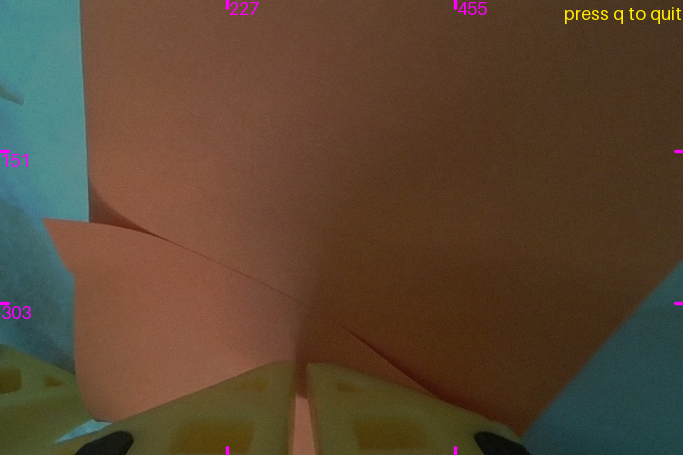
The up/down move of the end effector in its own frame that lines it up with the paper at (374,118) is 6 cm up.
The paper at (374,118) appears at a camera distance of 6 cm.
